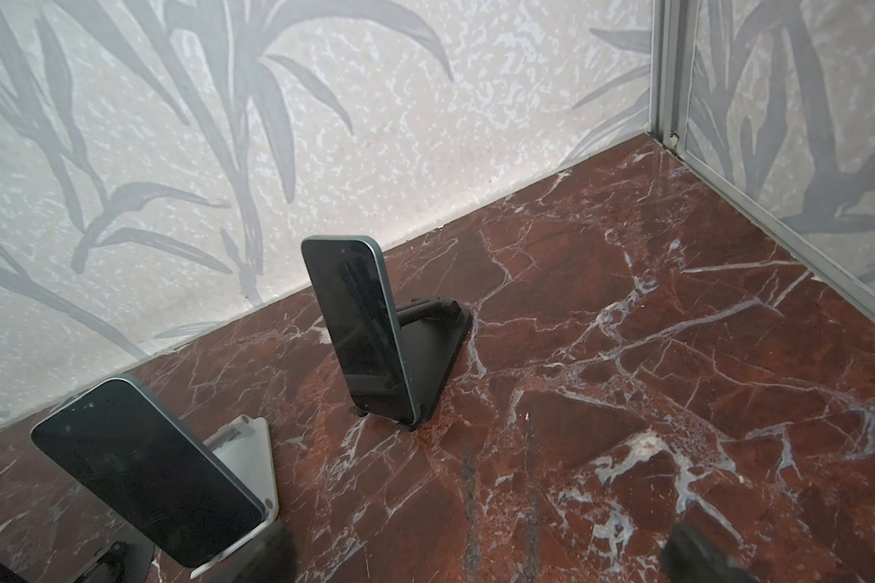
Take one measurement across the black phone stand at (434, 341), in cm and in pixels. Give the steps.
Physical size ≈ 9.4 cm
Edges: (433, 298), (436, 405)
Size in the image = √((436 − 433)² + (405 − 298)²) = 107 px
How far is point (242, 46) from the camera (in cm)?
35.8
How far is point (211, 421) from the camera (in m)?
0.417
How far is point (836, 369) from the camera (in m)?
0.248
